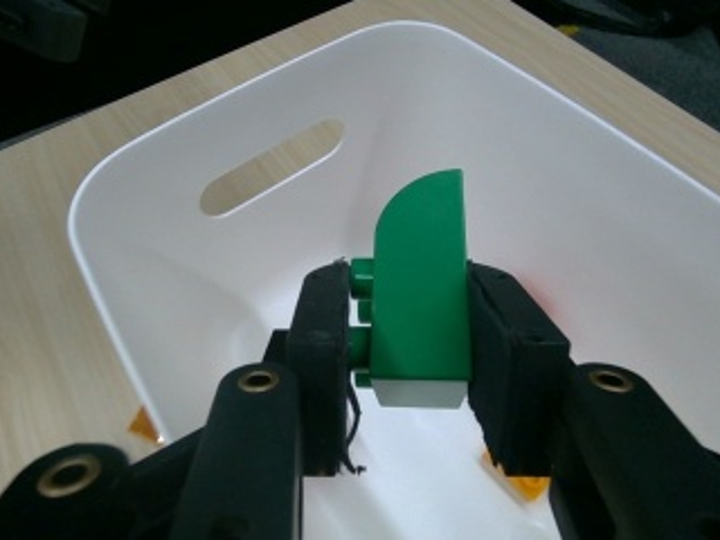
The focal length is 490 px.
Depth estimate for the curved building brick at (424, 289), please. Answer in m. 0.097 metres
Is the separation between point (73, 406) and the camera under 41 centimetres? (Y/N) Y
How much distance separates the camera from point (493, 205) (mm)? 261 millimetres
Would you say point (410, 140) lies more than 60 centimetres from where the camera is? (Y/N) N
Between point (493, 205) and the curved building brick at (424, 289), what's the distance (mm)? 178 millimetres
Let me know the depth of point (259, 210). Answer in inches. 10.1 inches
